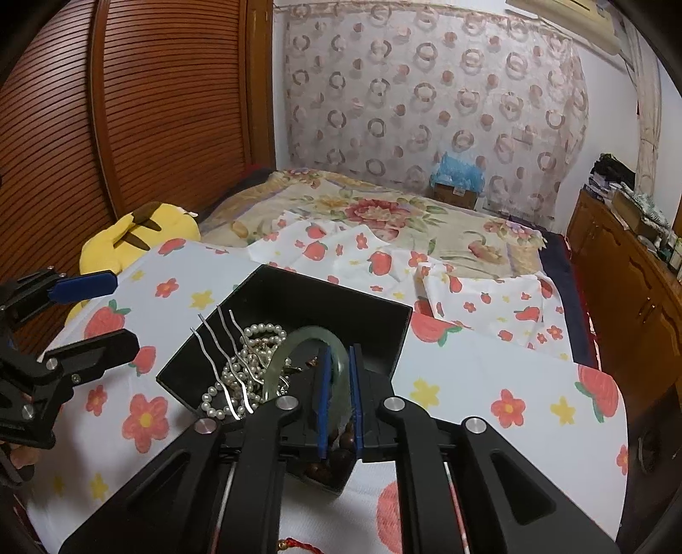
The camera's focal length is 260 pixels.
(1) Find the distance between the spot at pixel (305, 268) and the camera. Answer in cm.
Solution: 63.6cm
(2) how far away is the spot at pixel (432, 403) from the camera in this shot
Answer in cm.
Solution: 17.8cm
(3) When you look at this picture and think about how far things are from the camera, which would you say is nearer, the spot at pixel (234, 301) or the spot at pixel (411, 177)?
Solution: the spot at pixel (234, 301)
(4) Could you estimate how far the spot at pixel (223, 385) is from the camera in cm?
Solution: 17.6cm
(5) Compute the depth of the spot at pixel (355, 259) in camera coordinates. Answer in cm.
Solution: 75.3cm
